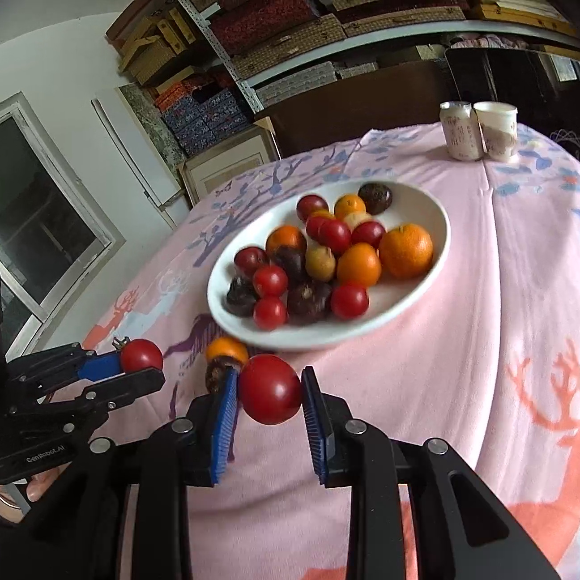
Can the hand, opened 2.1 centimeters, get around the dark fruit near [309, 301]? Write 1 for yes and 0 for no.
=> 0
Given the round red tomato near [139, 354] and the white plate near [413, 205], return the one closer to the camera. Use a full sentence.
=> In the comparison between the round red tomato near [139, 354] and the white plate near [413, 205], the closer to the camera is the round red tomato.
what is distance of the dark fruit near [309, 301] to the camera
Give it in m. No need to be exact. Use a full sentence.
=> Seen from the camera, the dark fruit near [309, 301] lies at a depth of 0.22 meters.
